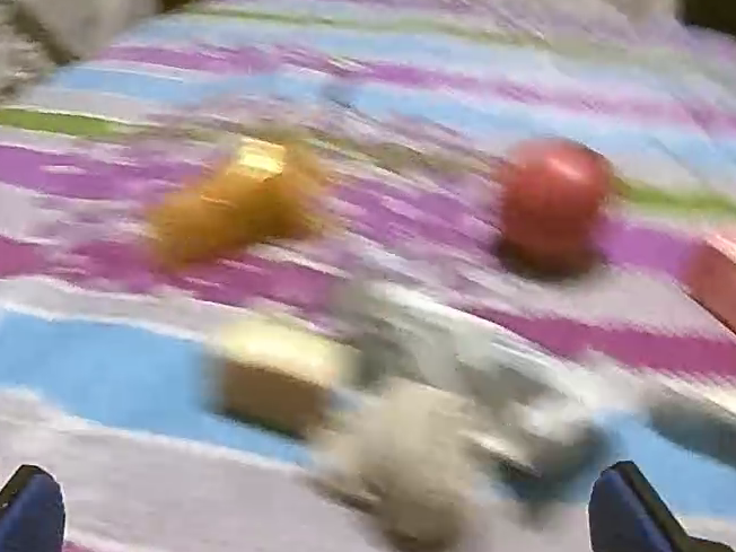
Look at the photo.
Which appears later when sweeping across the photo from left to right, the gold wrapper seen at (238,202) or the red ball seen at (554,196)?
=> the red ball
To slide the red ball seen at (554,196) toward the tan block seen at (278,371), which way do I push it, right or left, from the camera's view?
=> left
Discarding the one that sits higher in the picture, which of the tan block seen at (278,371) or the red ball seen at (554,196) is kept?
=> the tan block
